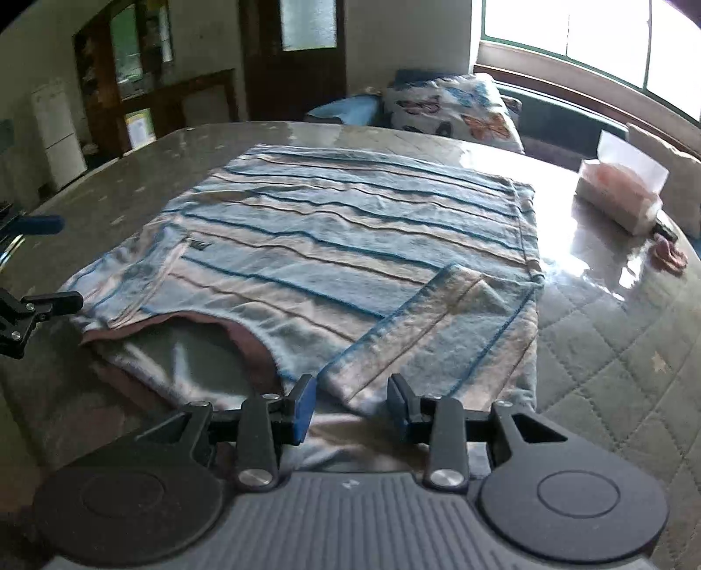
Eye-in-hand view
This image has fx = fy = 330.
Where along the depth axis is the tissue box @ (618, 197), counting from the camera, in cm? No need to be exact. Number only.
31
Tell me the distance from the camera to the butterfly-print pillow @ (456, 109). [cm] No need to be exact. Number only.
127
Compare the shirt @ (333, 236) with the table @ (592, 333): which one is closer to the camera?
table
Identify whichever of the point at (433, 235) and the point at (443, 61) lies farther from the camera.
point at (443, 61)
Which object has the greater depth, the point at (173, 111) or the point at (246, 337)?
point at (173, 111)
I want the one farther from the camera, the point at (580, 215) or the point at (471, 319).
point at (580, 215)
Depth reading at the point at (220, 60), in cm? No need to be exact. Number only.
191
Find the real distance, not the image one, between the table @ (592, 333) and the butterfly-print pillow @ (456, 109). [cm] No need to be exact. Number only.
145
